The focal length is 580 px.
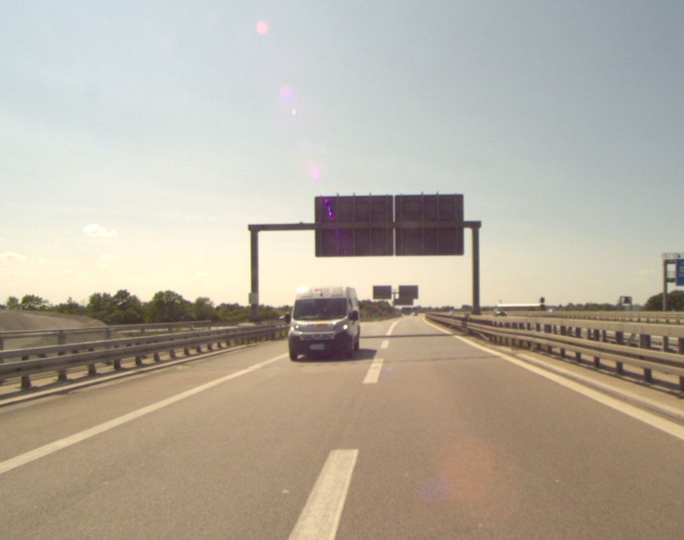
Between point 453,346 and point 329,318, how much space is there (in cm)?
799

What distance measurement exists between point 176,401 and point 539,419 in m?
6.77

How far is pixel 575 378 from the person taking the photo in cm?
1205

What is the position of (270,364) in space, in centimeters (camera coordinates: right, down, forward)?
(-220, 301, 1836)

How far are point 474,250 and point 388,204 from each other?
21.3 ft

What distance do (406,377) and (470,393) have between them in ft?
9.31

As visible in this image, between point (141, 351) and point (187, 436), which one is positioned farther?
point (141, 351)

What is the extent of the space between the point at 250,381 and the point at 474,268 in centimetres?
2606

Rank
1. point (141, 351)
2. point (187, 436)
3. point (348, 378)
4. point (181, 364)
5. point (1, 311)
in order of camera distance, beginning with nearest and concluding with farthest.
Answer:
1. point (187, 436)
2. point (348, 378)
3. point (141, 351)
4. point (181, 364)
5. point (1, 311)

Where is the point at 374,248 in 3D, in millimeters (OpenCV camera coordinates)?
(2367, -1422, 39024)

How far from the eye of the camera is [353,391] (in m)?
11.5

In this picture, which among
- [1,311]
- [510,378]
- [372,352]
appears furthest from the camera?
[1,311]

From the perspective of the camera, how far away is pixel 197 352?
76.7 feet

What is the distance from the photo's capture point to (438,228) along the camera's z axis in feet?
124

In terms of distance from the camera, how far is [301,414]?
922 centimetres

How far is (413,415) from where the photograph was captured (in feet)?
29.1

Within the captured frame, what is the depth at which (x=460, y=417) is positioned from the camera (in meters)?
8.56

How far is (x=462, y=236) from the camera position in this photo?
38493 mm

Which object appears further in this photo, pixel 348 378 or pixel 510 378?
pixel 348 378

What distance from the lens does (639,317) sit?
51.8 meters

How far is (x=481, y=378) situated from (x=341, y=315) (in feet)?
23.4

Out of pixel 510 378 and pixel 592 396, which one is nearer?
pixel 592 396

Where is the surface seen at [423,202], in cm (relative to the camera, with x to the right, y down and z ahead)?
(562, -447, 3877)
